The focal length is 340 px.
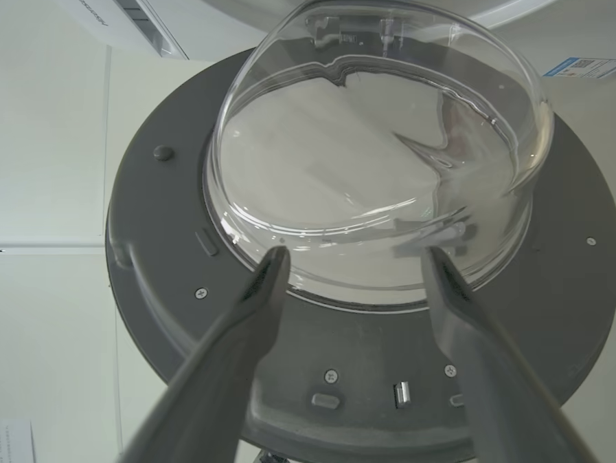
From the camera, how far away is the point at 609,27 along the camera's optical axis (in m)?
0.334

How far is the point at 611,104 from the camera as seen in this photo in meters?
0.503

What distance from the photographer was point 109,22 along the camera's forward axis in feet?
1.428

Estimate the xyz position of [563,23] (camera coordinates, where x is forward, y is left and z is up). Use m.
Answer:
(0.346, -0.282, 0.232)

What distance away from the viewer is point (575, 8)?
32.3 centimetres

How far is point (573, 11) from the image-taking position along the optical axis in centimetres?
32.7

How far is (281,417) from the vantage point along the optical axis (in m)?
0.177

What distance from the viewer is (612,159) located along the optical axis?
0.538 metres

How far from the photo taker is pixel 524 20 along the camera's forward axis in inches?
13.96

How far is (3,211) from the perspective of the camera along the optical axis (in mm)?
863
